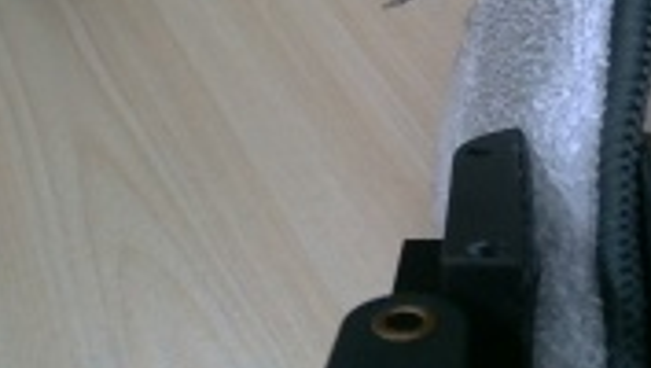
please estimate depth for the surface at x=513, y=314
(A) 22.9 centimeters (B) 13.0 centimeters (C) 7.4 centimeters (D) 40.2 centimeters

C

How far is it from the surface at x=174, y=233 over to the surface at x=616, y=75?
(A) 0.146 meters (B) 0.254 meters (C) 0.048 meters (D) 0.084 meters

A

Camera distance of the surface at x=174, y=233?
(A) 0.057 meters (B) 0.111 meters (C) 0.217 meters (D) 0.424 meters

C

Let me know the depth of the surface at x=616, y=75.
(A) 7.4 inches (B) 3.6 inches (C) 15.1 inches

B

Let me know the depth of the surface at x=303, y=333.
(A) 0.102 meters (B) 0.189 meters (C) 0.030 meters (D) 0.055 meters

B

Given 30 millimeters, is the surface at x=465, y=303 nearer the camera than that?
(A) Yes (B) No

B

